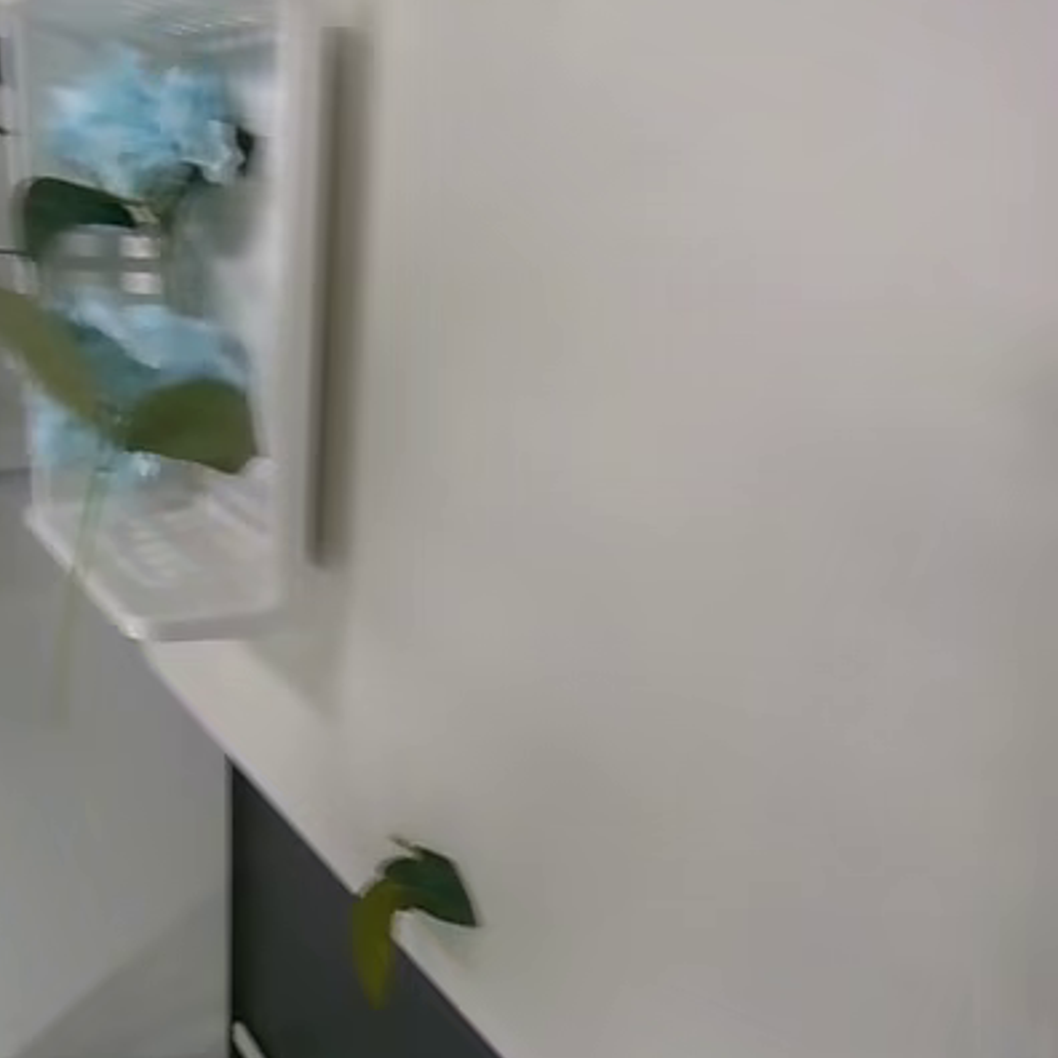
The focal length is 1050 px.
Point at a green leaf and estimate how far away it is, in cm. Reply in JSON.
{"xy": [217, 426], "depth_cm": 69.1}
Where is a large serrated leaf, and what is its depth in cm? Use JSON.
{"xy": [44, 348], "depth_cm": 66.8}
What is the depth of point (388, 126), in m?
0.52
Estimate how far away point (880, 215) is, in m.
0.31
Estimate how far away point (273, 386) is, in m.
0.58
